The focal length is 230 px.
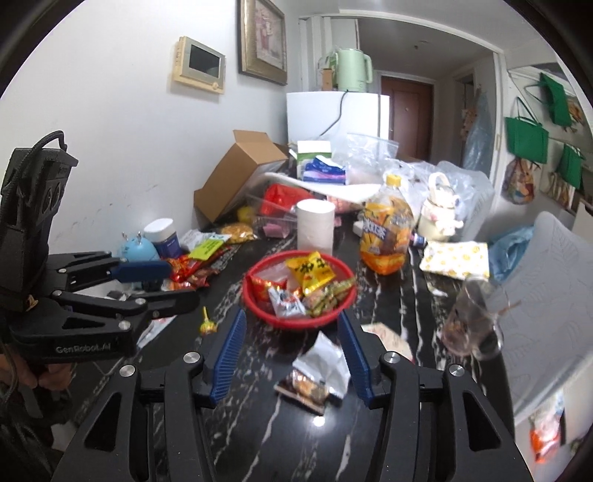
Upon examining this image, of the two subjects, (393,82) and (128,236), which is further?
(393,82)

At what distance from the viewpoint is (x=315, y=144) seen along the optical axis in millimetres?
776

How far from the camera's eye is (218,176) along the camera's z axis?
55.6cm

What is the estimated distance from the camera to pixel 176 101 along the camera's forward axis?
1.485 feet

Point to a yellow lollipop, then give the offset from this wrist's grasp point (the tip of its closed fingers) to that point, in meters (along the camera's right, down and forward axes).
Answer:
[207, 324], offset (-0.131, 0.075, 0.196)

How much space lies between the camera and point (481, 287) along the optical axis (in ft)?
0.829

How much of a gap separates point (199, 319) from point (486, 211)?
76.0cm

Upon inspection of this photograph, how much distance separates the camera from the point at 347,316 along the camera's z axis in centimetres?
11.1

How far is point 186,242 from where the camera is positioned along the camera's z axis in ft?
1.721

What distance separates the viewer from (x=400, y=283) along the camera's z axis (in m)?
0.426

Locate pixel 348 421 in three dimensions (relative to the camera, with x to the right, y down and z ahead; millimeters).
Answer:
(68, 202, 214)

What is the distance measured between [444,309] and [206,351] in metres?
0.423

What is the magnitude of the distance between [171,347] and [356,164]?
0.726 m

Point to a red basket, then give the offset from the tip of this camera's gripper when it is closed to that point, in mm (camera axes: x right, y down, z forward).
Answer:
[259,312], offset (-45, 44, 173)

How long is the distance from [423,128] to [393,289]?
3.768m

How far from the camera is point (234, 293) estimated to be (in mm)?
421

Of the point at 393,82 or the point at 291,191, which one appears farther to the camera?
the point at 393,82

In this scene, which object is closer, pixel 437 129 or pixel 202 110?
pixel 202 110

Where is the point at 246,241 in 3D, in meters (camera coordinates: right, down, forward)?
(-0.117, -0.030, 0.583)
